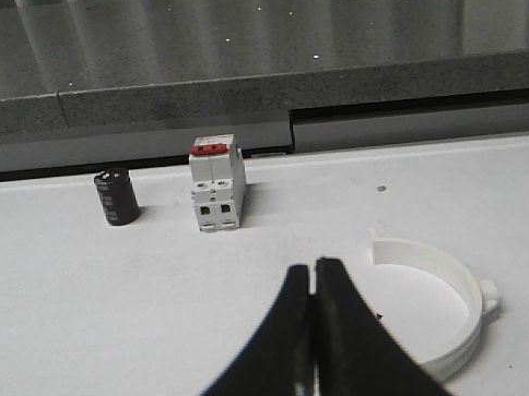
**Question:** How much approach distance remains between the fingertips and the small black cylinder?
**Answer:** 13.3 inches.

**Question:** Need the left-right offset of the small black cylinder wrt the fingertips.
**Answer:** Left: 7.0 inches.

